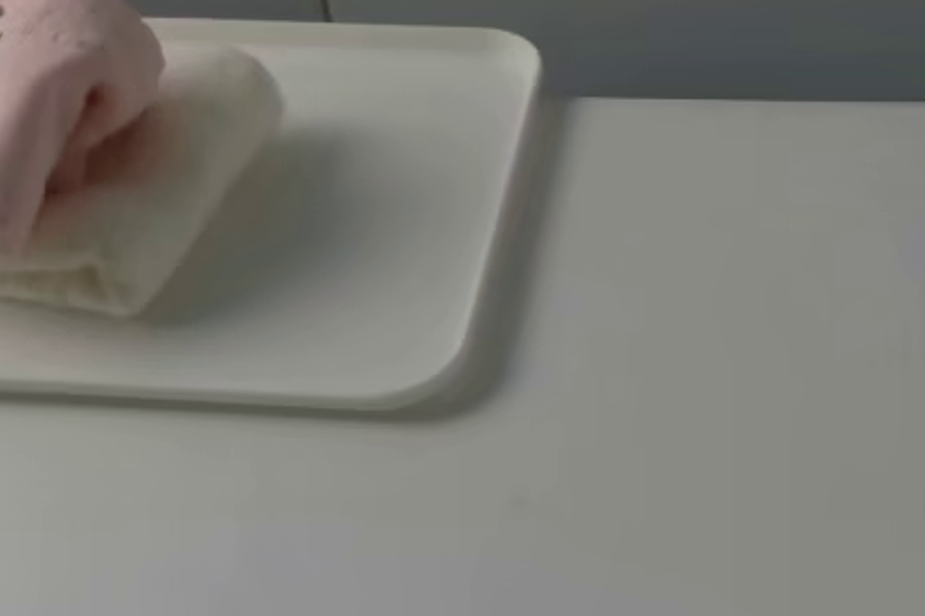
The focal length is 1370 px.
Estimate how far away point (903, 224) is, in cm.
57.3
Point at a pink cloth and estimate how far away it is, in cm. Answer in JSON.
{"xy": [41, 64], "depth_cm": 50.8}
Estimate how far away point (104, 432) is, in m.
0.500
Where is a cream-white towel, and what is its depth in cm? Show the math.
Position in the image: (116, 235)
Edges: (13, 298), (271, 80)
Size in pixels = √((271 − 13)² + (298 − 80)²) = 338 px
Physical size ≈ 14.4 cm
Depth = focal length × physical size ÷ size in pixels = 1370 × 14.4 ÷ 338 = 58.4 cm
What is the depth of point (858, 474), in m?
0.487
